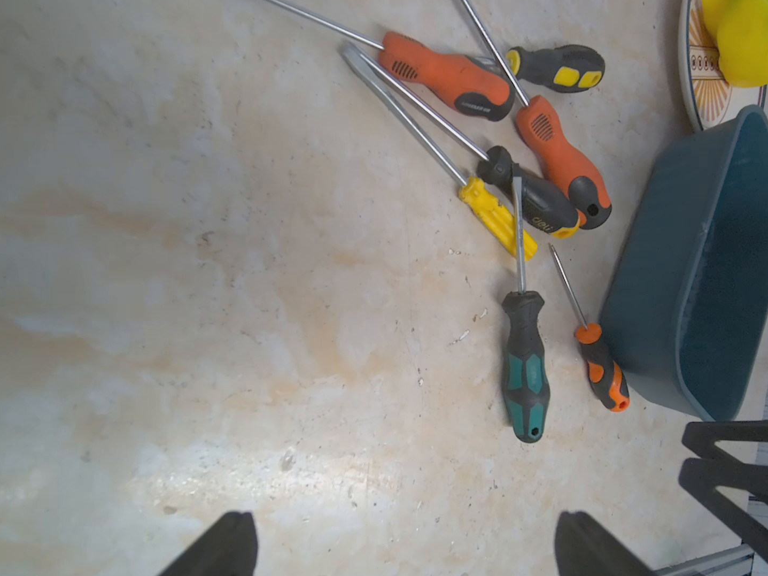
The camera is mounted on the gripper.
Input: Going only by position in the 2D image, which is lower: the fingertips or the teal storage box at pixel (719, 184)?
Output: the fingertips
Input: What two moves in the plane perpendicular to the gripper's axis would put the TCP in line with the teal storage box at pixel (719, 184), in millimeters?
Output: right: 245 mm / up: 49 mm
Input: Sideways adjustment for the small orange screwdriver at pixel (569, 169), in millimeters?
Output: right: 121 mm
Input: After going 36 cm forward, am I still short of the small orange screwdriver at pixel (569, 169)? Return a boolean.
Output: false
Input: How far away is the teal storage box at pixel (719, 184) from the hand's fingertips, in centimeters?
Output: 33.4 cm
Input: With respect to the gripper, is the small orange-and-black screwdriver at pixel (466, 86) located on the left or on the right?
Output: right
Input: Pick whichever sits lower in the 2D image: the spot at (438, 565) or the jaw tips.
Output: the spot at (438, 565)
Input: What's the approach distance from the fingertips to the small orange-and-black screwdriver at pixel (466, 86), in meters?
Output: 0.171 m
